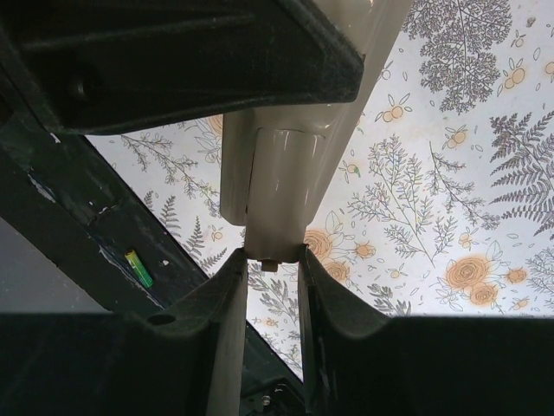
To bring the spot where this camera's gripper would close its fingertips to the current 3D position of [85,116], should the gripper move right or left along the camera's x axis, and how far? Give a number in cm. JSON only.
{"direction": "left", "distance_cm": 4.7}

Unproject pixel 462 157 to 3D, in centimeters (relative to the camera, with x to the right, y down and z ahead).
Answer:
(16.2, -4.8, 29.5)

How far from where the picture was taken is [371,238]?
1.095 feet

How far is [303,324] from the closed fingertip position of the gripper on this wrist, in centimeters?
4.0

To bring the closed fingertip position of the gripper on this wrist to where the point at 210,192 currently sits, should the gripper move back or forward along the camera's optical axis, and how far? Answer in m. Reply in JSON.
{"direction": "forward", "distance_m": 0.158}

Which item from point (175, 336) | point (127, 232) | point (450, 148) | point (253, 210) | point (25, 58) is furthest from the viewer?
point (127, 232)

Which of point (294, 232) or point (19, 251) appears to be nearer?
point (294, 232)

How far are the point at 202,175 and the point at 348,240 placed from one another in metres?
0.153

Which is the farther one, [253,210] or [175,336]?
[253,210]

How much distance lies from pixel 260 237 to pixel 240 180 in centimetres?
2.4

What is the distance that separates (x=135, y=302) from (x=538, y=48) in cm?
43.0

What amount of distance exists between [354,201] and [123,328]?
29.3cm

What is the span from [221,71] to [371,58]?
0.043 metres

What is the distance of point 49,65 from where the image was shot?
0.244ft

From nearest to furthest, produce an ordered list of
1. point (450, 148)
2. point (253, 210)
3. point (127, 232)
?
point (253, 210) < point (450, 148) < point (127, 232)

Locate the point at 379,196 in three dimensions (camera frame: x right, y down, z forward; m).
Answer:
(0.094, -0.014, 0.312)

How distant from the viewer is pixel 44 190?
30.3 cm

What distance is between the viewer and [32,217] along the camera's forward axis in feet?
1.036

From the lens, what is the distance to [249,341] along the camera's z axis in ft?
1.324

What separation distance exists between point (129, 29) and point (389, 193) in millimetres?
274

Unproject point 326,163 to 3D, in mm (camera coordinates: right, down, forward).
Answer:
(19, -19, 132)

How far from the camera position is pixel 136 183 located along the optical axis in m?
0.300

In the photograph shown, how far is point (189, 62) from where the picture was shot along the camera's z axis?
0.279 ft

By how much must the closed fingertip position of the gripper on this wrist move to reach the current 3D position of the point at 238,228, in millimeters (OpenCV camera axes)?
(-36, -3, 176)

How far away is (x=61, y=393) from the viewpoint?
2.9 cm

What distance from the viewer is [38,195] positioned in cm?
30.5

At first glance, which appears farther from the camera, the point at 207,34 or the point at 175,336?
the point at 207,34
